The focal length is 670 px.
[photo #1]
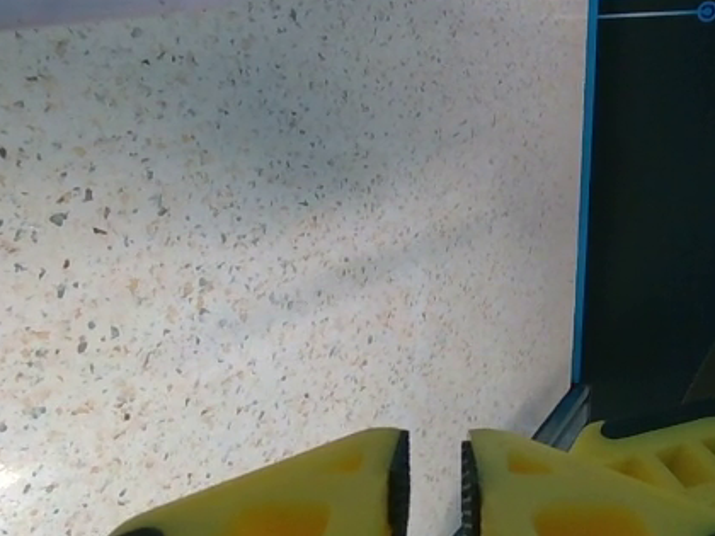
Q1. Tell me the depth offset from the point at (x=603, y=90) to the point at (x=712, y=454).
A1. -48.4cm

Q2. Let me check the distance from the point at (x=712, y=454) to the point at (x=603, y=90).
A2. 55.2cm

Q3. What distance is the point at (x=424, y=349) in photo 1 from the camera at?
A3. 35.1cm

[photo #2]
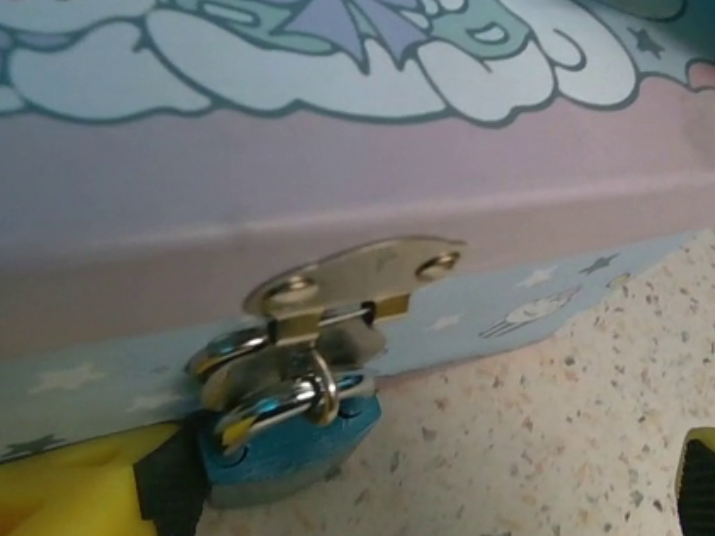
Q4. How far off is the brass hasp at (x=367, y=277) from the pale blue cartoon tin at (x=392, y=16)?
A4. 2.7cm

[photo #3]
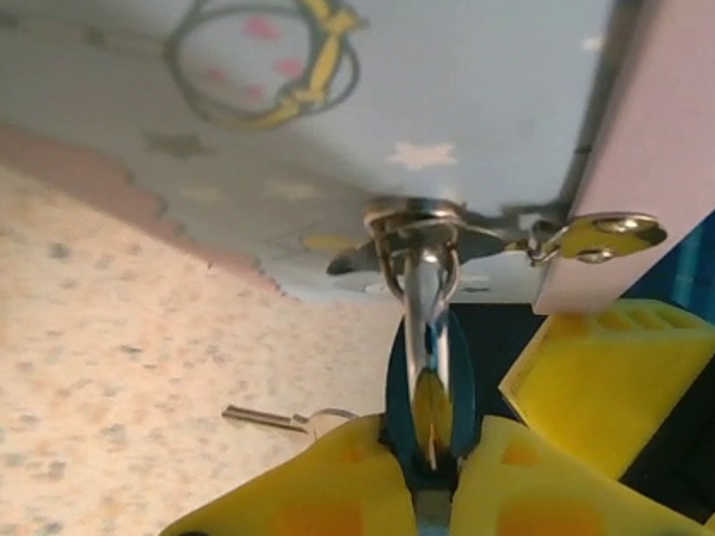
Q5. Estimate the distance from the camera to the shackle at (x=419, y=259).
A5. 8.6cm

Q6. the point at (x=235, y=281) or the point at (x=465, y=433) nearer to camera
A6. the point at (x=465, y=433)

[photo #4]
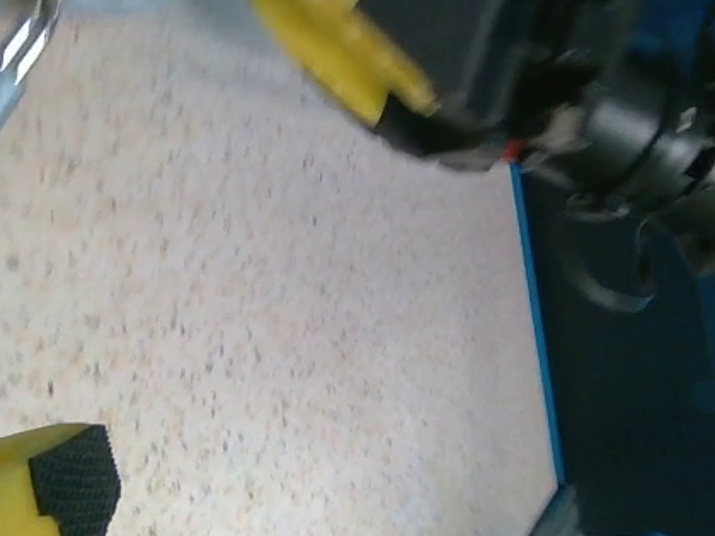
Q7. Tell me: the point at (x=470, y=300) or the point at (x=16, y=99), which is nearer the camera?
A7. the point at (x=16, y=99)

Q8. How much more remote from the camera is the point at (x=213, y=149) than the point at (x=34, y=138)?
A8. 7.5cm

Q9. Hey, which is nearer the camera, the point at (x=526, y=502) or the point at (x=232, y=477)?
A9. the point at (x=232, y=477)

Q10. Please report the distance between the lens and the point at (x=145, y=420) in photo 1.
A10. 20.5cm

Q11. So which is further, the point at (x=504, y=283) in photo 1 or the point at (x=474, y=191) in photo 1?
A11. the point at (x=504, y=283) in photo 1

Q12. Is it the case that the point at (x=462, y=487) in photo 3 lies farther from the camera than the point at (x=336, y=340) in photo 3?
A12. nope

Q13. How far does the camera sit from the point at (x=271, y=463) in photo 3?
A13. 24.6cm

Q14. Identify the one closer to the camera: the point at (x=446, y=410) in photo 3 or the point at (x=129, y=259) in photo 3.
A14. the point at (x=446, y=410) in photo 3

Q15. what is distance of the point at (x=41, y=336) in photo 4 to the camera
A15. 22.6cm

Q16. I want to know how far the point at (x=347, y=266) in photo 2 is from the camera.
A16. 6.4cm

